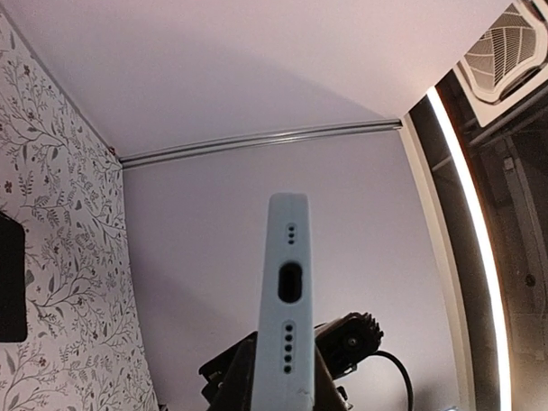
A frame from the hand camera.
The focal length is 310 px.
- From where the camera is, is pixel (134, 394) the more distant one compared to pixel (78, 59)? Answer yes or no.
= yes
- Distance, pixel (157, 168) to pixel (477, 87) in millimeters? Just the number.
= 2095
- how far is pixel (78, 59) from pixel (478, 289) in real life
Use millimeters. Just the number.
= 3065
